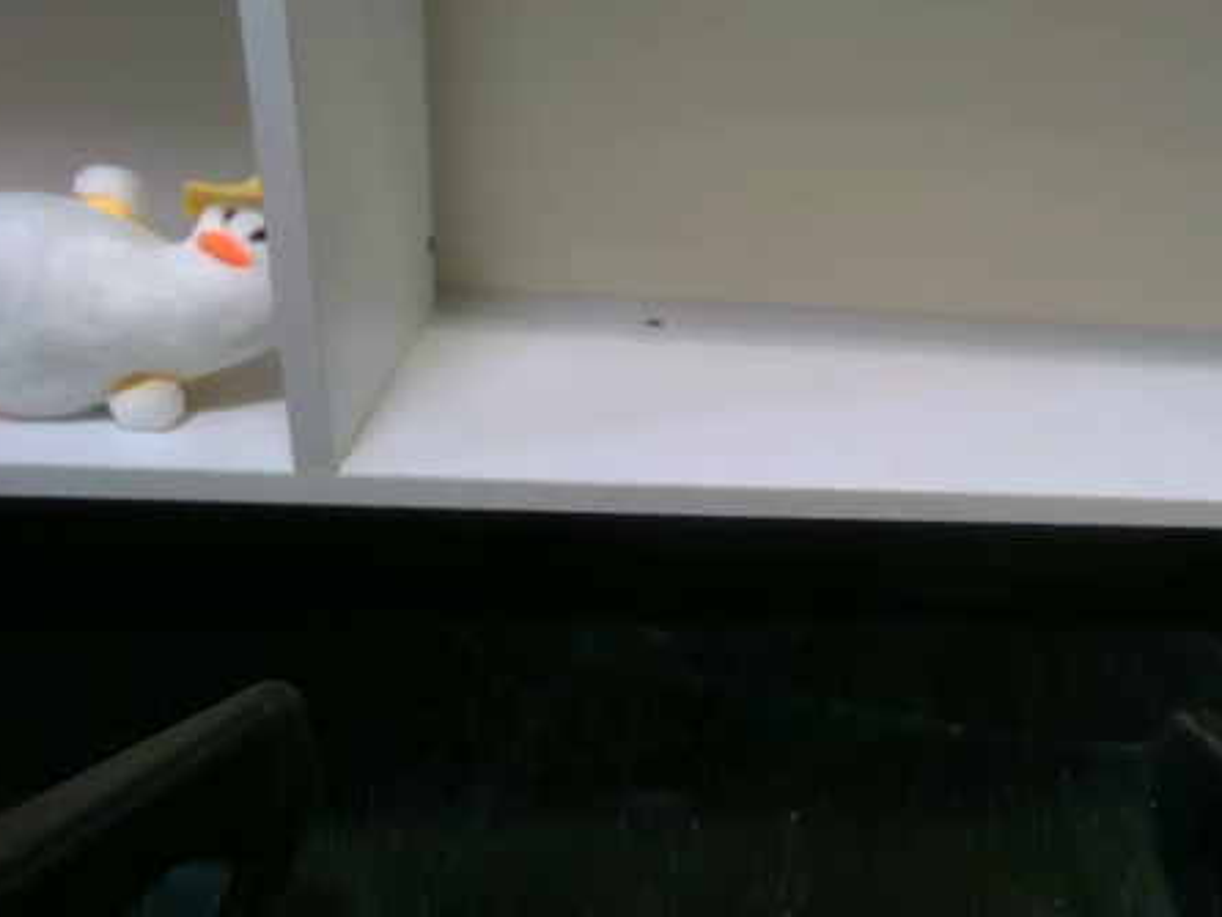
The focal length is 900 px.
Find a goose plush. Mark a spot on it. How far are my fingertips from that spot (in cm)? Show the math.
Where the fingertips would meet: at (745, 707), depth ~ 9.9 cm
Goose plush: at (83, 311), depth ~ 28.8 cm
Forward = object depth - fingertip depth = 28.8 - 9.9 = 18.9 cm
Right of the fingertips ~ -21.3 cm
Down from the fingertips ~ -6.9 cm
Distance = sqrt(forward**2 + right**2 + down**2) = sqrt(18.9**2 + (-21.3)**2 + (-6.9)**2) = 29.3 cm
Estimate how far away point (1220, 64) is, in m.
0.461
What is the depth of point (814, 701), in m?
0.359
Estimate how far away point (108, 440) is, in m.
0.304
